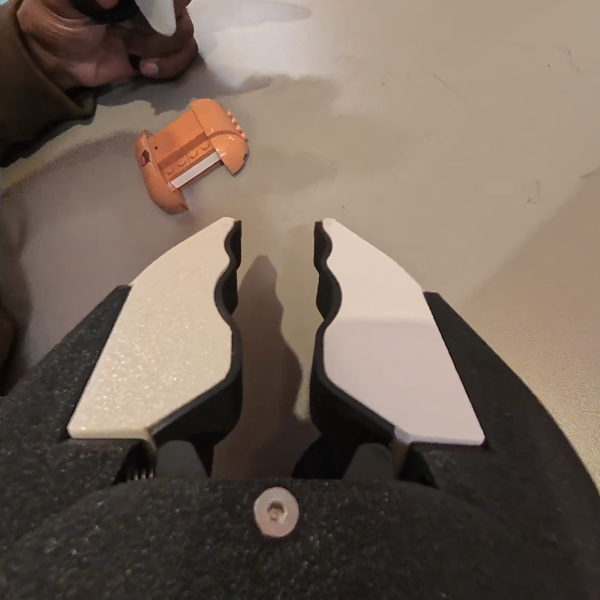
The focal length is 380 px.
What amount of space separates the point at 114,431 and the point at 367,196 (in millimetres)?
146

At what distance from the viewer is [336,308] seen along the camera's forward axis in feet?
0.300

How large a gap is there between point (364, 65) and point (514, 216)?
12.0 cm

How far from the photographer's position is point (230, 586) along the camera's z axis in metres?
0.048

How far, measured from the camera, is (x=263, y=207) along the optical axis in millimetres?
194

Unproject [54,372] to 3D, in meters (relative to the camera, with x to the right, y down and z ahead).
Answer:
(-0.047, 0.013, 0.072)

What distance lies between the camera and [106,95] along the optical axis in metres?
0.277

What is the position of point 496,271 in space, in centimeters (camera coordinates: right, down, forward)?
(7.5, -1.2, 15.0)

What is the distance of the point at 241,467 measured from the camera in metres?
0.159

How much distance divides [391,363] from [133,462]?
0.050 metres

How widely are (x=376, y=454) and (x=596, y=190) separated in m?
0.146

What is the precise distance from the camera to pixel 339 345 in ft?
0.270

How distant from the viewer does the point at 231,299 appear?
10.8 cm

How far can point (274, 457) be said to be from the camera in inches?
6.15

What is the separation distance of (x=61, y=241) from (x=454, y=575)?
265mm

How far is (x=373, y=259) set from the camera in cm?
10.7

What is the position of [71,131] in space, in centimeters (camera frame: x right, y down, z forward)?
(-18.2, -13.4, 27.6)
